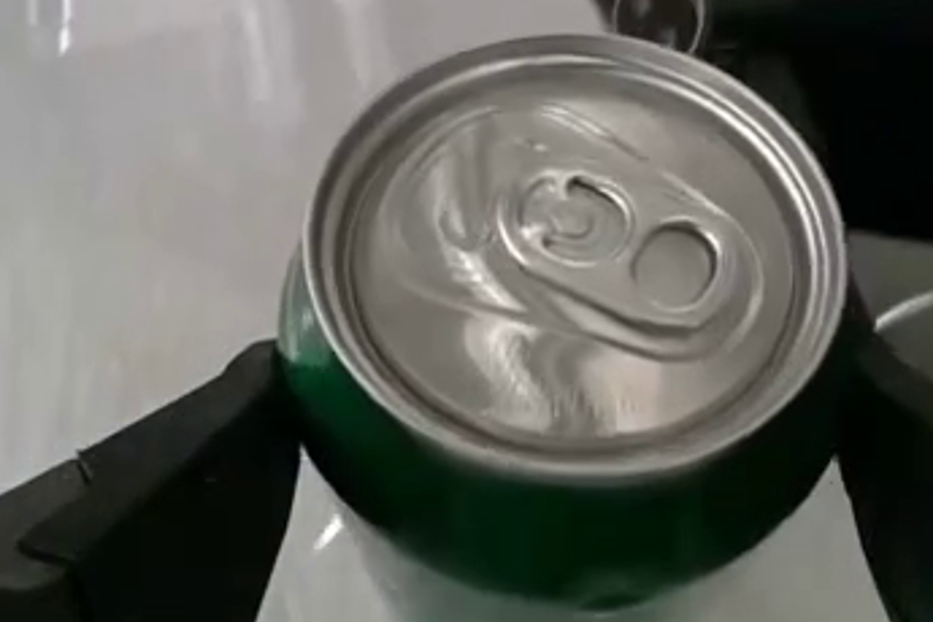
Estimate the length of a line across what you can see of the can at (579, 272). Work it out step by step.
Real size ≈ 6.2 cm
Edges: (515, 593), (626, 39)
Apparent size = √((626 − 515)² + (593 − 39)²) = 565 px
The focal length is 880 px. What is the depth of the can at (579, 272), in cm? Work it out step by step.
Distance from the camera = focal length × real size / apparent size = 880 × 6.2 / 565 = 9.7 cm
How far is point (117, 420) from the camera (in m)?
0.21
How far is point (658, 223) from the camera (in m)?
0.09
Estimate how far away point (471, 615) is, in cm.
18.5
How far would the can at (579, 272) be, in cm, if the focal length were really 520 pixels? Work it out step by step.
Distance from the camera = focal length × real size / apparent size = 520 × 6.2 / 565 = 5.7 cm
